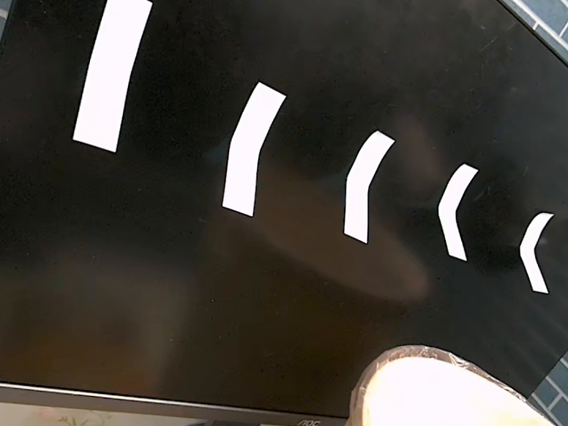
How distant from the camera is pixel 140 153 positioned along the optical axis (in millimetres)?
291

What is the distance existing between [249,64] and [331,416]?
1.113ft

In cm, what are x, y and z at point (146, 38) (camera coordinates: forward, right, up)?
(26.2, -7.0, 8.3)

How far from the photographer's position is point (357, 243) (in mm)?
375

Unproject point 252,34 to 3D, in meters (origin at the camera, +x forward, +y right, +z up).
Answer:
(0.276, -0.017, 0.091)

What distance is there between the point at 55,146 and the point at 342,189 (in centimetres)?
18.0

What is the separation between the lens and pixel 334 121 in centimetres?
31.8

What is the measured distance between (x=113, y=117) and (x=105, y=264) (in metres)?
0.09

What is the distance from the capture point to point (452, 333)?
471 millimetres

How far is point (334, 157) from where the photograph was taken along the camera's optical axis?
1.085 ft

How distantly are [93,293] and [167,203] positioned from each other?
0.08m

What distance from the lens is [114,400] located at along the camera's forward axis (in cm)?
37.9

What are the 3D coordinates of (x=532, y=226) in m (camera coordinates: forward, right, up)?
(0.430, 0.225, -0.013)

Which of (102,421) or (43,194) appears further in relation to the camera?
(102,421)

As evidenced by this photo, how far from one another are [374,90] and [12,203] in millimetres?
220

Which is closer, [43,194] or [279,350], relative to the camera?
[43,194]

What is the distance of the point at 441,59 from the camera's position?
319 mm

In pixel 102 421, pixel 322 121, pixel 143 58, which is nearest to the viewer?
pixel 143 58

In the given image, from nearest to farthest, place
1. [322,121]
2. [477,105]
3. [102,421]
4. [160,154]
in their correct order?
1. [160,154]
2. [322,121]
3. [477,105]
4. [102,421]

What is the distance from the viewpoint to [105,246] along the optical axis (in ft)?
1.03

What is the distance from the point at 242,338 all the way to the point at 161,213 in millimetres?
127

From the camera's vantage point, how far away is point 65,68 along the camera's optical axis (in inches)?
10.16

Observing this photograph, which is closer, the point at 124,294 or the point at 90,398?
the point at 124,294
